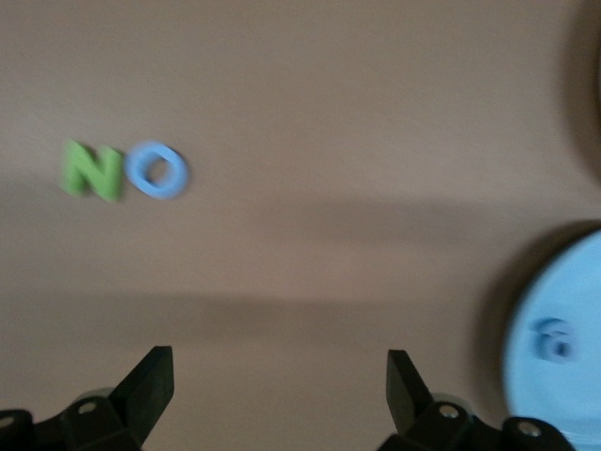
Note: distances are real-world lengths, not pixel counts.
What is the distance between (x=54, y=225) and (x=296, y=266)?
157mm

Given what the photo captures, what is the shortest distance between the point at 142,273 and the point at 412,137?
0.20 meters

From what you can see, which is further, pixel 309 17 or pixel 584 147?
pixel 584 147

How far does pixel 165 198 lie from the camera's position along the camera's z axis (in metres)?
0.23

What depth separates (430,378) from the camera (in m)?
0.27

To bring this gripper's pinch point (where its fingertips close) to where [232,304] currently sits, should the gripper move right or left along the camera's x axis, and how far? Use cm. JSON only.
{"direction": "left", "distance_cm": 3.8}

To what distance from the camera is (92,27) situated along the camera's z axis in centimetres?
21.8

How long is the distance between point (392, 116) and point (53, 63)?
21.4cm

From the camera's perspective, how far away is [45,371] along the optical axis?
0.782 feet

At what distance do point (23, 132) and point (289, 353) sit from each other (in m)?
0.22

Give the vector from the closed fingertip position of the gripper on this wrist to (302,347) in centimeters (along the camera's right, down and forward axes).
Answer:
(1.0, 2.1, 9.3)

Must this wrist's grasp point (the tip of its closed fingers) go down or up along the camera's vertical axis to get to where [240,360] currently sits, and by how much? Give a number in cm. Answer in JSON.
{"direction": "down", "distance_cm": 2.9}

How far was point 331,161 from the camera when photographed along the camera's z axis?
24.5 centimetres

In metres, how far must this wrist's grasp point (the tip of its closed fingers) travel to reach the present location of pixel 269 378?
0.10

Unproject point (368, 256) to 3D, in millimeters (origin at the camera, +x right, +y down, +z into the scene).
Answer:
(46, 19, 255)

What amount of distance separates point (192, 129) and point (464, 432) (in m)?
0.21

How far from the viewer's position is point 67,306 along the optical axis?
23.5 centimetres

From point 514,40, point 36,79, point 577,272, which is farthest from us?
point 577,272

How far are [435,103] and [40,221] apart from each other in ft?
0.88

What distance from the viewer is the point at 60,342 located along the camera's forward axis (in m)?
0.24

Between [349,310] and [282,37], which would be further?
[349,310]

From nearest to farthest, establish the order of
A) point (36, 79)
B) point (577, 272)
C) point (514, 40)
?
point (36, 79) < point (514, 40) < point (577, 272)

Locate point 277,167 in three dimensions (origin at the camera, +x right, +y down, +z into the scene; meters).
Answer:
(-0.017, -0.041, 0.241)

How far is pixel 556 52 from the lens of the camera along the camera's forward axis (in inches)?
10.00

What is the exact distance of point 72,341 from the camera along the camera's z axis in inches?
9.38

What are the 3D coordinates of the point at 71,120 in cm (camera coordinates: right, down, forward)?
(-14.3, -6.7, 22.3)

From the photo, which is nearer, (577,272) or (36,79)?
(36,79)
